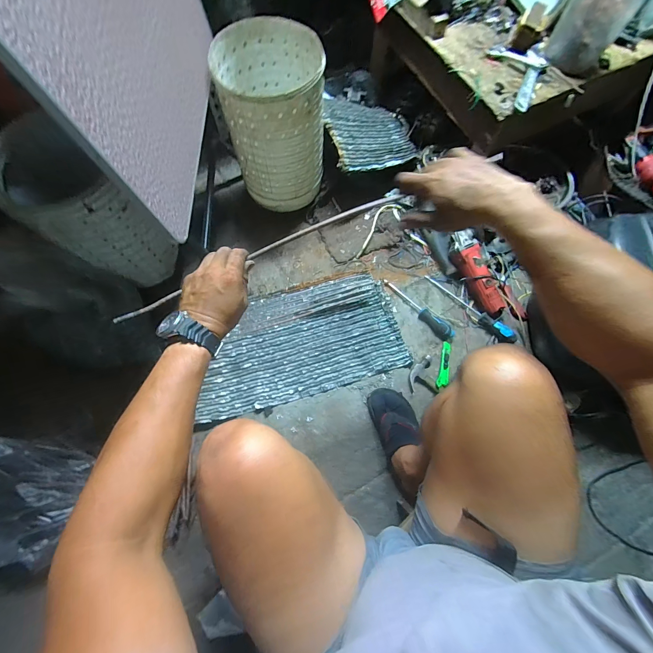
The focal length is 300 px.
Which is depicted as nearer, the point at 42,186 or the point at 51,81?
the point at 51,81

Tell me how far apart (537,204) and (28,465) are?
99.1 cm

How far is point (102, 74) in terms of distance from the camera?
0.394 meters

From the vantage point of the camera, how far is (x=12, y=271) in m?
0.652

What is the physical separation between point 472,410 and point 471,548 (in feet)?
0.590

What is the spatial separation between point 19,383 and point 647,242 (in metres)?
1.445

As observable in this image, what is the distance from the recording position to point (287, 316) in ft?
2.910

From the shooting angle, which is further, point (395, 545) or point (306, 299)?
point (306, 299)

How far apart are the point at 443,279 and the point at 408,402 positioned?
39.5 centimetres

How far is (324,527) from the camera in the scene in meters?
0.349

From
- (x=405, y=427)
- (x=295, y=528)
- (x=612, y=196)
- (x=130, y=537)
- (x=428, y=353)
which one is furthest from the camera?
(x=612, y=196)

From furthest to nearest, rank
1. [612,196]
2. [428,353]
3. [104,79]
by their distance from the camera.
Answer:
[612,196]
[428,353]
[104,79]

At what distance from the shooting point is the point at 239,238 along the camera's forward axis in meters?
0.979

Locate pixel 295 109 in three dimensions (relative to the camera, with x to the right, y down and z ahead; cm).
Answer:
(-6.9, -47.9, 69.7)

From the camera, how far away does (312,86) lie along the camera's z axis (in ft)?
2.245

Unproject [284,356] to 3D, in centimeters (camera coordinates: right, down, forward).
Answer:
(-11.8, 8.6, 84.8)

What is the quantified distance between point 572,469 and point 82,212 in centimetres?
90.7

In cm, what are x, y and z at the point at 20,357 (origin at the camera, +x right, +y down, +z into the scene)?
(-73.8, 7.7, 72.5)

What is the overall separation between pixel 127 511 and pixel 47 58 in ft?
1.505

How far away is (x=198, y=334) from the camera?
37.9 centimetres

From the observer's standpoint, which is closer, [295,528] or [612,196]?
[295,528]

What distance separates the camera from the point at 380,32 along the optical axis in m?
1.025

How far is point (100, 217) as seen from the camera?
636 millimetres
